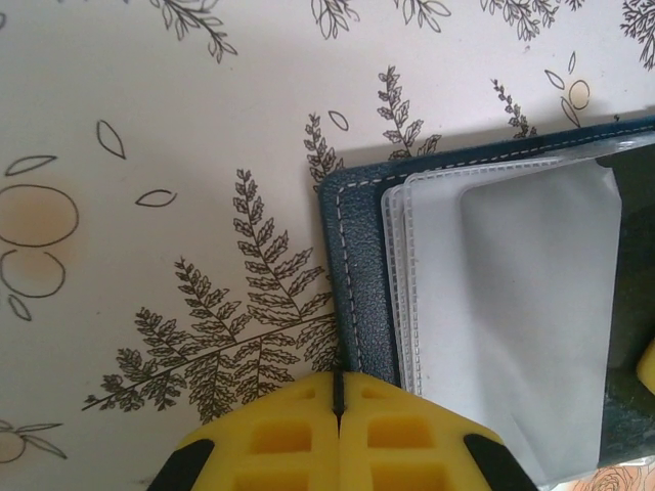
From where this photo was taken, how far away is pixel (x=72, y=348)?
[a] 7 cm
[b] 15 cm
a
what depth is pixel (x=216, y=247) at
[a] 3 cm
[b] 8 cm
[c] 5 cm
[d] 4 cm
b
What distance is pixel (x=451, y=378) from the camera at?
[a] 10 cm
[b] 5 cm
[c] 3 cm
a
Please tell me the depth of pixel (x=56, y=305) as seen from the camera.
[a] 14 cm
[b] 7 cm
b
Please determine how far apart pixel (x=451, y=378) and pixel (x=167, y=164) are.
[a] 35 cm
[b] 21 cm
[c] 13 cm
[d] 8 cm
d
In this picture, how far from the camera is pixel (x=350, y=130)?
[a] 13 cm
[b] 19 cm
[c] 6 cm
[d] 8 cm
d
At what distance from the camera does pixel (x=483, y=67) appear?
[a] 9 cm
[b] 16 cm
a
